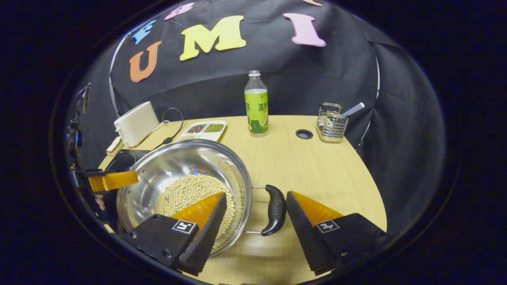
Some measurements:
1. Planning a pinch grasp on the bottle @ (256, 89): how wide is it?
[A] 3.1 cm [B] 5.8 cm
[B]
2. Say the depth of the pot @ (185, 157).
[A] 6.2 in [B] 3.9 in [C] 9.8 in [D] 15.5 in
[C]
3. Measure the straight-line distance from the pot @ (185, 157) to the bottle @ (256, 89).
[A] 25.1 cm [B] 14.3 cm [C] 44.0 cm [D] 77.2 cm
[A]
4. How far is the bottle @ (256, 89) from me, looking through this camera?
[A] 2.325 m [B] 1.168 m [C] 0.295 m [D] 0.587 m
[C]
